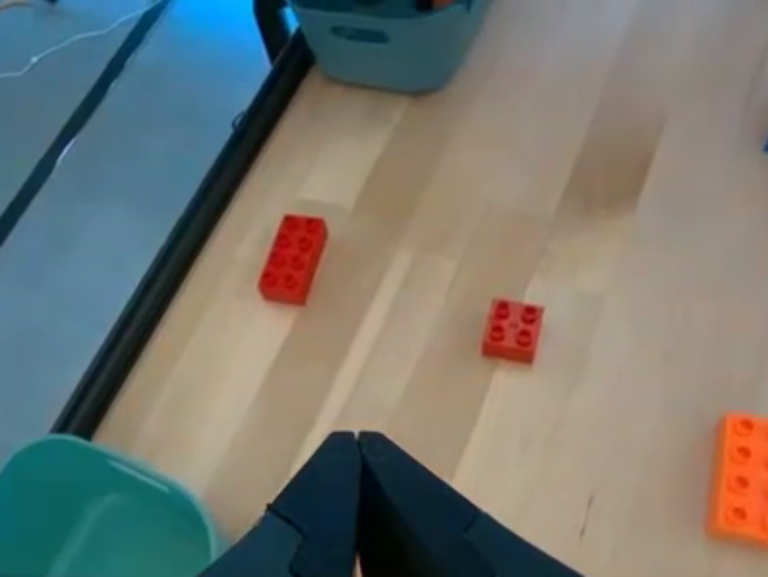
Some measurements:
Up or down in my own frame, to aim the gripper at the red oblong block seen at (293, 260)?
down

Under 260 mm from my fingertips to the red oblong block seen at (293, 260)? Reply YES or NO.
NO

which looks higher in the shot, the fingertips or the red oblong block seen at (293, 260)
the red oblong block seen at (293, 260)

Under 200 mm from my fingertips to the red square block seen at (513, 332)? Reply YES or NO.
NO

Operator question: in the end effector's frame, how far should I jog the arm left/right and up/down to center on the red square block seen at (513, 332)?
122 mm to the right, 64 mm down

